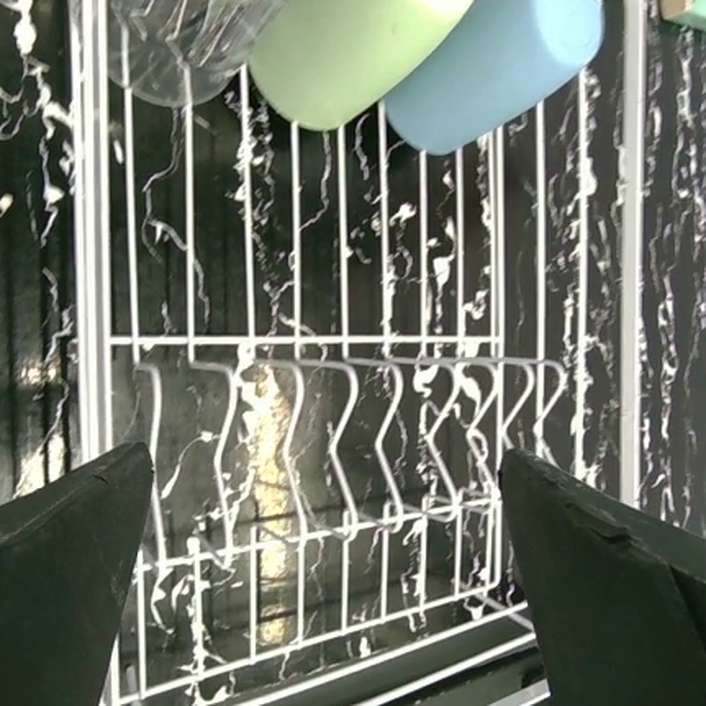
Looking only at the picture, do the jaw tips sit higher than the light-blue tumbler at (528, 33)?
no

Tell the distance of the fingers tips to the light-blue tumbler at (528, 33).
9.9 in

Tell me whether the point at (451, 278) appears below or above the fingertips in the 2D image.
above

